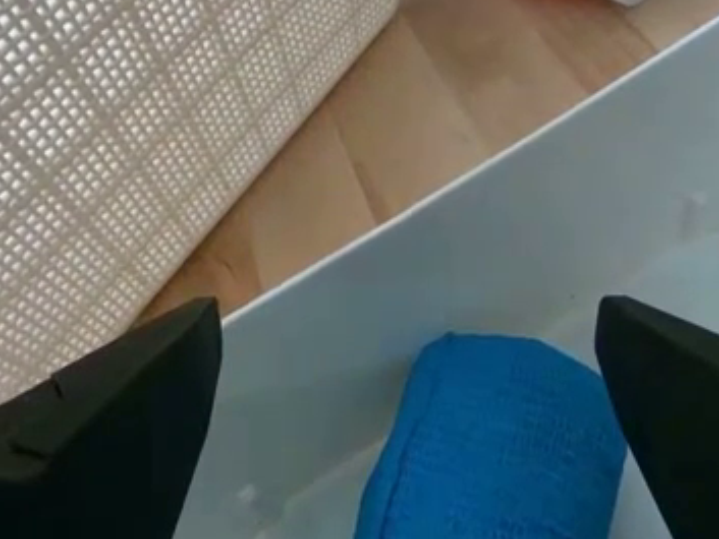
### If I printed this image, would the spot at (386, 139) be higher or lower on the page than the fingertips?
In the image, the spot at (386, 139) appears higher than the fingertips.

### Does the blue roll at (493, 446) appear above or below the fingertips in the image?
In the image, the blue roll at (493, 446) is below the fingertips.

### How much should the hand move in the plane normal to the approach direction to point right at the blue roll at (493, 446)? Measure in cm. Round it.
Move 2 cm right and 4 cm down.

